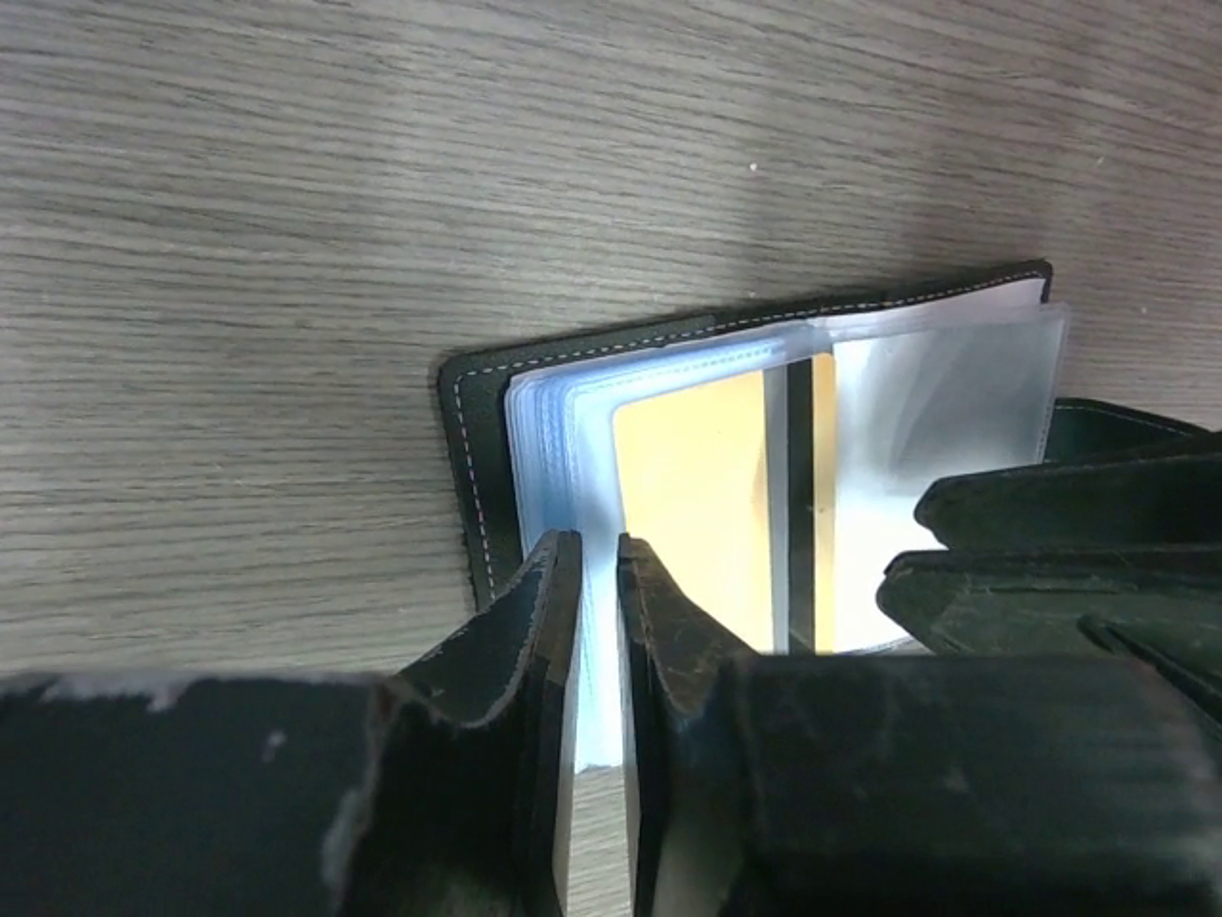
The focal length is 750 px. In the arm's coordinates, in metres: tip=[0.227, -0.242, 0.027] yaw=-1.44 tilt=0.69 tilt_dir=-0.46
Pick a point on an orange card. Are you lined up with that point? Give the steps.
Orange card: pixel (699, 501)
Where the gripper would land if lowered vertically: (567, 527)
Gap right in the picture ≈ 0.027 m
Gap up in the picture ≈ 0.005 m
Picture right, in the arm's axes = (cos(yaw), sin(yaw)) = (cos(-1.44), sin(-1.44)) = (0.130, -0.991)
Picture up, in the arm's axes = (-sin(yaw), cos(yaw)) = (0.991, 0.130)
Move = gap right × picture right + gap up × picture up = 0.027 × (0.130, -0.991) + 0.005 × (0.991, 0.130) = (0.008, -0.026) m
Target = tip + move = (0.227, -0.242) + (0.008, -0.026) = (0.235, -0.268) m
Distance to move = √(0.008² + (-0.026)²) = 0.027 m
Lined up (within 0.02 m)? 0.027 ≥ 0.02, so no
